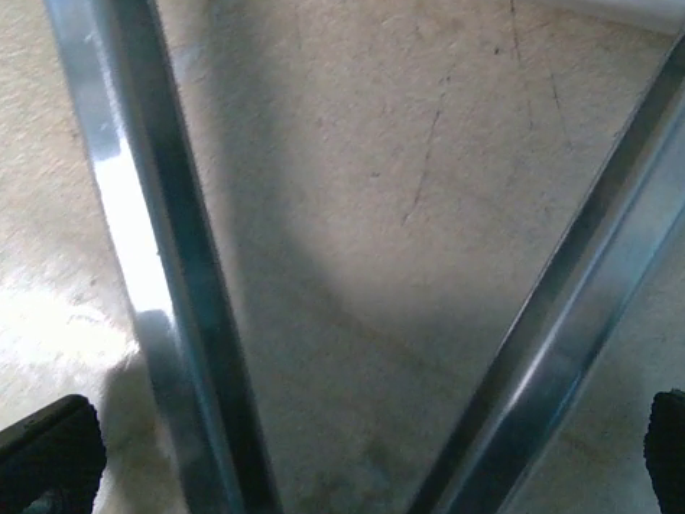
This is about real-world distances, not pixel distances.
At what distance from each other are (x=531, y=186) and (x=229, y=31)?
0.192 ft

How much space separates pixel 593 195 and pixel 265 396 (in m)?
0.07

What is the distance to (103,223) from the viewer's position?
10.1 cm

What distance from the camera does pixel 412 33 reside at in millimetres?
95

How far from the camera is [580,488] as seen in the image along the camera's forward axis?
10.0 centimetres

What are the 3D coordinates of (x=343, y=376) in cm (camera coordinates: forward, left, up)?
(10.1, 0.0, -2.1)

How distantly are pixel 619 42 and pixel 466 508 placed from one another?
78mm

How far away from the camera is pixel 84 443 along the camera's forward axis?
9.5 cm

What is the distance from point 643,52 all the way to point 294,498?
3.88 inches

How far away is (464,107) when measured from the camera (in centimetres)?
9.5

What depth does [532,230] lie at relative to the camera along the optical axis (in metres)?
0.10

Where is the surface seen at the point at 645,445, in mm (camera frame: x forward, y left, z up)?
(96, -52, -32)

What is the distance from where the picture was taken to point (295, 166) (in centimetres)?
9.8

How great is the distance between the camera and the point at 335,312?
10.0 centimetres

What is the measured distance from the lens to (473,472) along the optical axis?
0.260ft

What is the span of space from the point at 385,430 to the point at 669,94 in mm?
75

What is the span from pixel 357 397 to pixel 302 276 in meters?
0.02

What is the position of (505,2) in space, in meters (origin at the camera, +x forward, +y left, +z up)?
(0.093, -0.028, 0.043)
